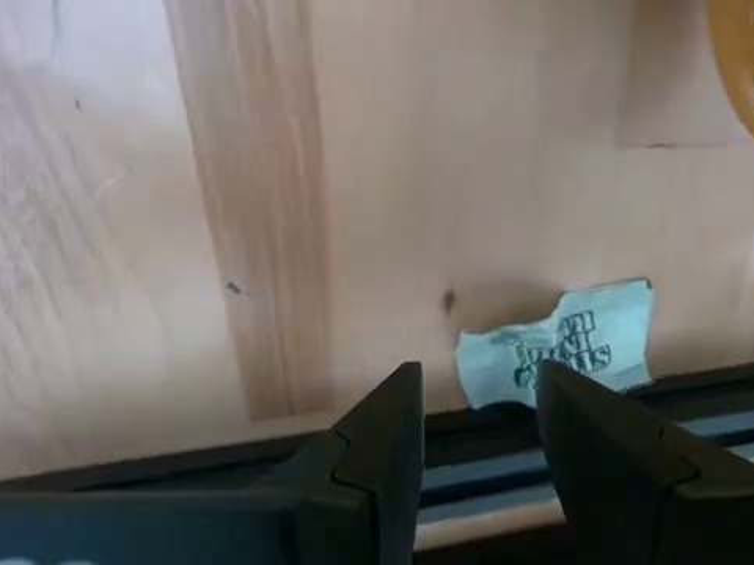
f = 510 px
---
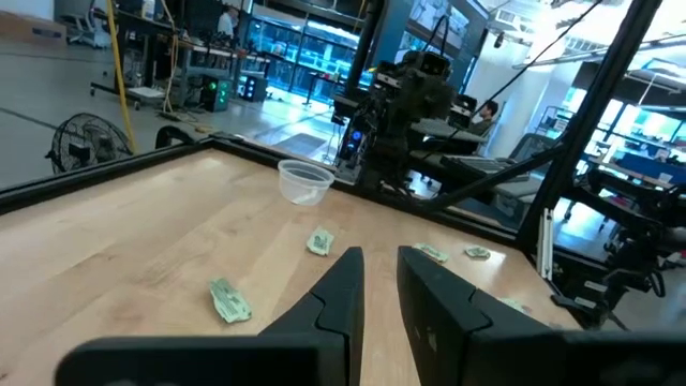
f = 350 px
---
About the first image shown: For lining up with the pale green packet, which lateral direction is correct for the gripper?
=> right
